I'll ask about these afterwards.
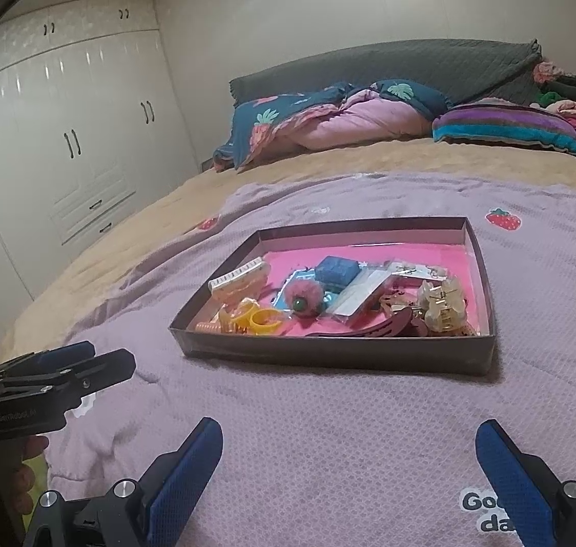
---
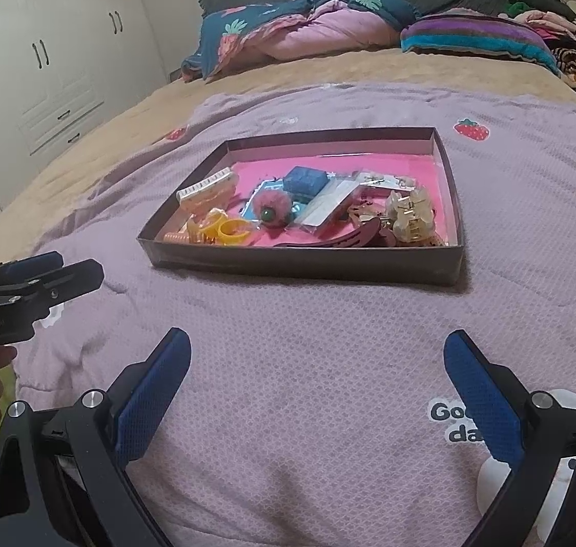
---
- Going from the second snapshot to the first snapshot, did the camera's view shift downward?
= no
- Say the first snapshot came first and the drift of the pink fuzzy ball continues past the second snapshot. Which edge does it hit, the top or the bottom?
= the top
